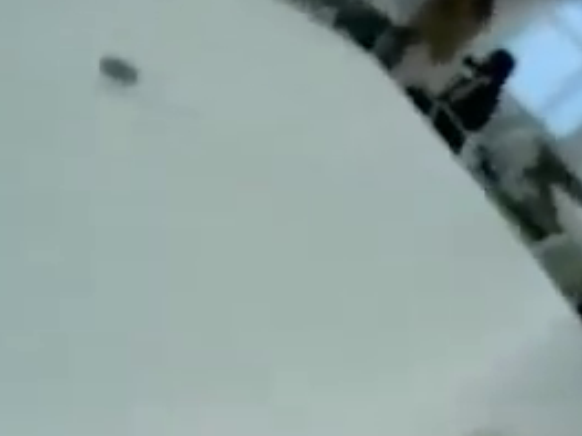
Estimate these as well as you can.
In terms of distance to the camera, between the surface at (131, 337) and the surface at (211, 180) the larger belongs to the surface at (211, 180).
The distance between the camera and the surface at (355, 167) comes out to 50.6 cm.
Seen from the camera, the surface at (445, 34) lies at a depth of 306.8 cm.
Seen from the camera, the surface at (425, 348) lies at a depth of 33.0 cm.
